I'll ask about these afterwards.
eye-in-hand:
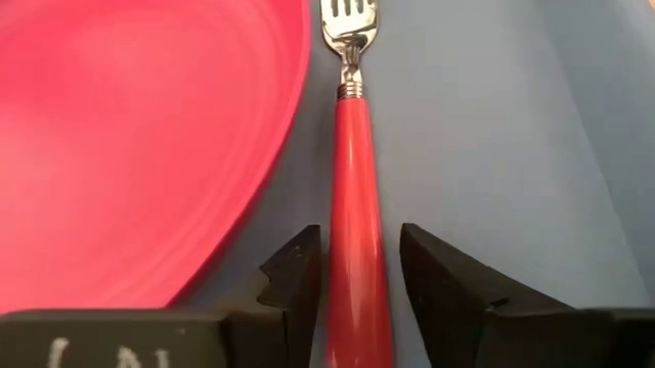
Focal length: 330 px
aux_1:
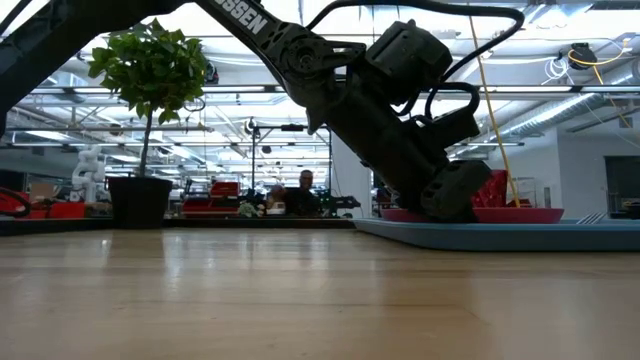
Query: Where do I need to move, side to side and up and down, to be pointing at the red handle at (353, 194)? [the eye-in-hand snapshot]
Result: 0.3 cm to the left, then 1.8 cm up
